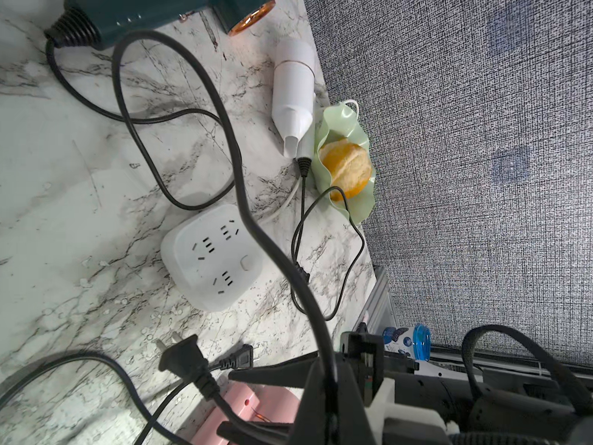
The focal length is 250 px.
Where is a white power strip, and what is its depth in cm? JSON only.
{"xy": [212, 254], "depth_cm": 26.9}
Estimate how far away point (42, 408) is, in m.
0.18
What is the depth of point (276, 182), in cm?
40.5
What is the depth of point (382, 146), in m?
0.63
